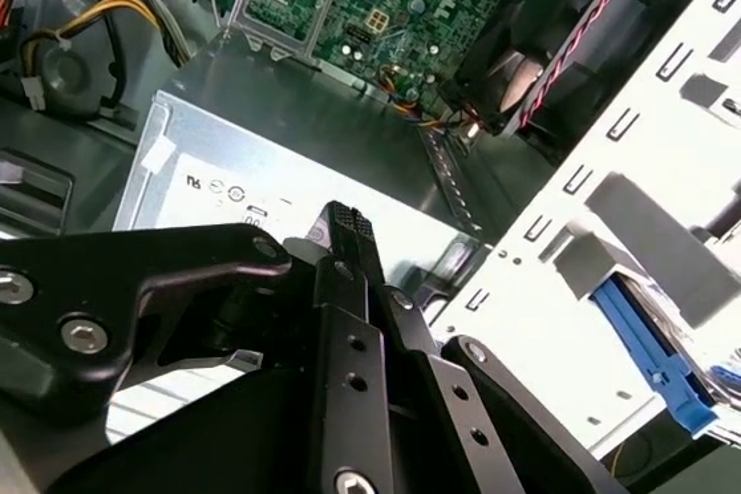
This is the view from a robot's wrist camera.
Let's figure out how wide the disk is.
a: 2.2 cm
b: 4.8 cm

a

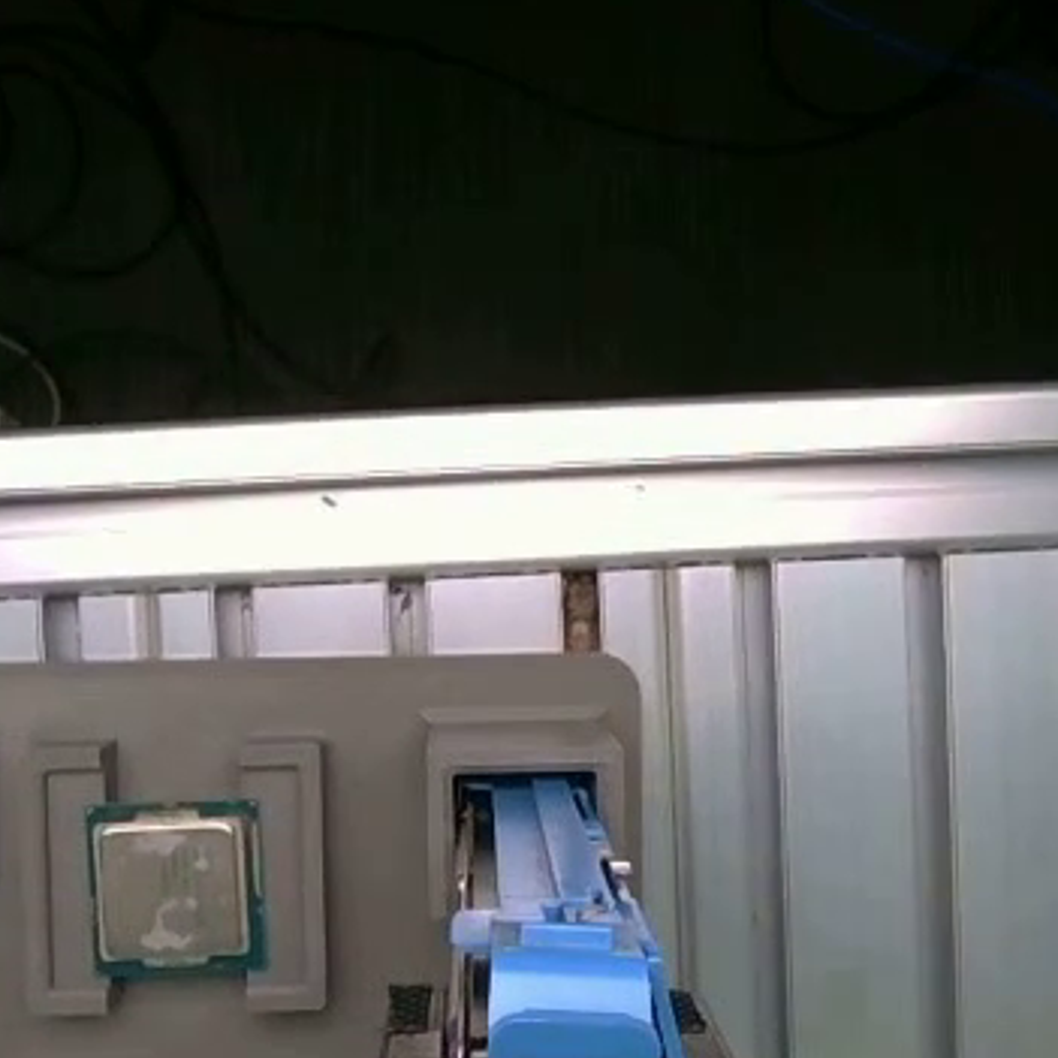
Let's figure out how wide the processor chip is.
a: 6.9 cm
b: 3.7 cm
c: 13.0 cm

b

